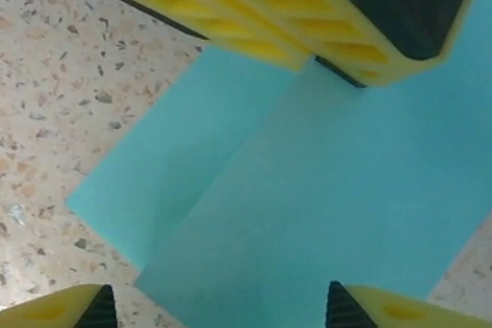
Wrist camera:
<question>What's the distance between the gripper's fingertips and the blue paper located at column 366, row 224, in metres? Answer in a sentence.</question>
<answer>From the fingertips, the distance to the blue paper located at column 366, row 224 comes to 0.068 metres.</answer>
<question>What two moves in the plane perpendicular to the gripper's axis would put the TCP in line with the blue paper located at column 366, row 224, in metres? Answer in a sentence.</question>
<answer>To center the blue paper located at column 366, row 224 on the tool axis, the gripper moves 0.040 metres right and 0.021 metres down.</answer>
